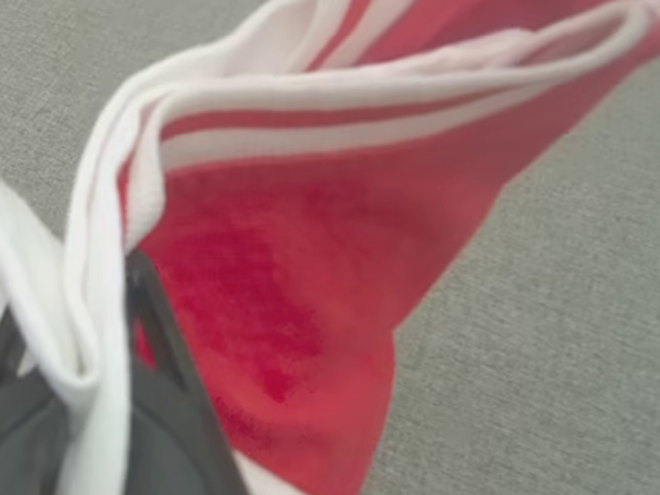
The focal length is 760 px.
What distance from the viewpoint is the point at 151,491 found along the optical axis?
67mm

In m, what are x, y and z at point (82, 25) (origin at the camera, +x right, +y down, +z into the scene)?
(-0.096, -0.090, 0.292)

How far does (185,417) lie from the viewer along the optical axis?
7.3 centimetres

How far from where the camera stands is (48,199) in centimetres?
23.6

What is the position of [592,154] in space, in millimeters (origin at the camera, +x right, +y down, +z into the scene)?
(87, -33, 302)

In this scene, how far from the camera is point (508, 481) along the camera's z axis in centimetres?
22.4

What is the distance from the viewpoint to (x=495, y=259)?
0.264 meters

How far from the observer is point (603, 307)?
26.3 cm

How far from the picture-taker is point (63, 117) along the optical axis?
0.259 metres

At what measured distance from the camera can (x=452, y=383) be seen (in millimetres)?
236

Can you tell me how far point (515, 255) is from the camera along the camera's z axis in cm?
26.7
